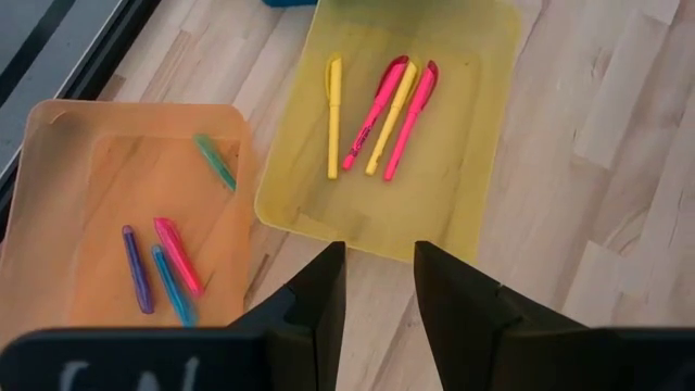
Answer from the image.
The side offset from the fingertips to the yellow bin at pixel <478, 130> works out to 12 centimeters right.
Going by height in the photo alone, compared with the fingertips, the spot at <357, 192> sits higher.
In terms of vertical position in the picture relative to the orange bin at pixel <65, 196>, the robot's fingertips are further down.
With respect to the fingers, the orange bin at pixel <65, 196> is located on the left.
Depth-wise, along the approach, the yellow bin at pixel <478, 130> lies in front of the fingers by 28 centimeters.
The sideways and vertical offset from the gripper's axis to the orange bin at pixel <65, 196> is 29 centimeters left and 6 centimeters down.
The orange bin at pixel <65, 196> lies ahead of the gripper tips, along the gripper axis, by 22 centimeters.
